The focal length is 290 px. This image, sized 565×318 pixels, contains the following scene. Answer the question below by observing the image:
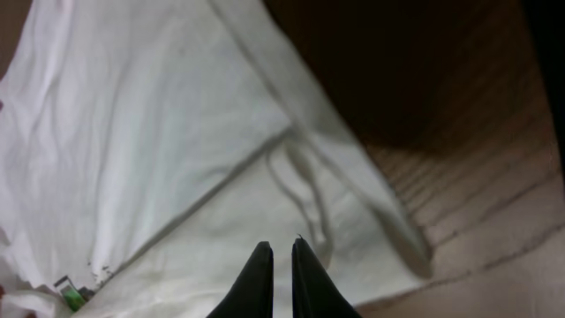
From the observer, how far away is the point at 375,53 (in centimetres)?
11.3

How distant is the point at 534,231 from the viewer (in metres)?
0.104

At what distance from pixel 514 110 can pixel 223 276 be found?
0.603 ft

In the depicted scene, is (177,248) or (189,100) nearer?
(189,100)

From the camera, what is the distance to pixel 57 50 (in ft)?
0.720

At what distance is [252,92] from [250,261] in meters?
0.091

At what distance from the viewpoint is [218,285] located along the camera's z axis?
204mm

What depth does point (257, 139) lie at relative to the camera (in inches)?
5.95

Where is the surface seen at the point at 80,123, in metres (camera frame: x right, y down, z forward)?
(-0.163, -0.028, 0.232)

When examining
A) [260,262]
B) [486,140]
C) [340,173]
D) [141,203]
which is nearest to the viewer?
[260,262]

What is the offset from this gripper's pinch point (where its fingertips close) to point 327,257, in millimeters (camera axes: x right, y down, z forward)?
(26, 18, 56)

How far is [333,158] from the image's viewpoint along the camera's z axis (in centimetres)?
13.4

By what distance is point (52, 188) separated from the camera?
0.966 ft

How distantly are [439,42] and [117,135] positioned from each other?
0.211m

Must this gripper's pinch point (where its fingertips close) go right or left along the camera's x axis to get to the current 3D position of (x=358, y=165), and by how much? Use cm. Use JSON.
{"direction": "right", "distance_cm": 3.6}

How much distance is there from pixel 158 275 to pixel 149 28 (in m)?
0.188

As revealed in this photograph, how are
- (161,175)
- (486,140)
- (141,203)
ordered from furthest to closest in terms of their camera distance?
(141,203) > (161,175) > (486,140)

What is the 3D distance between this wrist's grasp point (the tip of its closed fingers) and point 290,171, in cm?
5.9

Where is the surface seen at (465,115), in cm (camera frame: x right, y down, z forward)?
(6.8, -1.6, 10.4)

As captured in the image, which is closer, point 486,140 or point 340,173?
point 486,140

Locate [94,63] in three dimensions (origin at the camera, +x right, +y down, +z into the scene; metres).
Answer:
(-0.132, -0.067, 0.201)

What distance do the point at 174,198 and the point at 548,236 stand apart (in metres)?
0.197

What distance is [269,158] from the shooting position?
0.151 meters

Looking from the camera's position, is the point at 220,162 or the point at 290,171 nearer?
the point at 290,171

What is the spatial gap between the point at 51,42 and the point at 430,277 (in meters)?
0.299

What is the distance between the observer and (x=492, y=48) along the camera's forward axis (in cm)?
9.5

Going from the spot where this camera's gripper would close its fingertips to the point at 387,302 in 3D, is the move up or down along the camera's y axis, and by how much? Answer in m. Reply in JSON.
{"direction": "down", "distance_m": 0.037}
